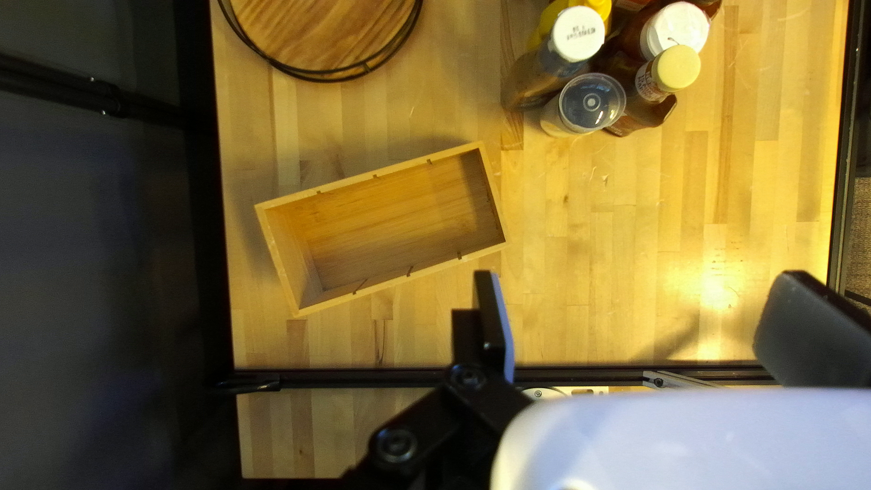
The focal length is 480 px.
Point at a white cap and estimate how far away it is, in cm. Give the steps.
Pixel: (579, 26)
Endpoints: (550, 34), (604, 34)
Apparent span = 604 − 550 = 54 px
Actual span ≈ 4.2 cm
Depth = focal length × actual span / apparent span = 480 × 4.2 / 54 = 37.3 cm
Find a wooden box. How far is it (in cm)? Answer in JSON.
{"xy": [382, 227], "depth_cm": 60.2}
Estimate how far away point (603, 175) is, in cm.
59.4
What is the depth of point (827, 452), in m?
0.069
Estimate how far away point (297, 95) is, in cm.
59.3
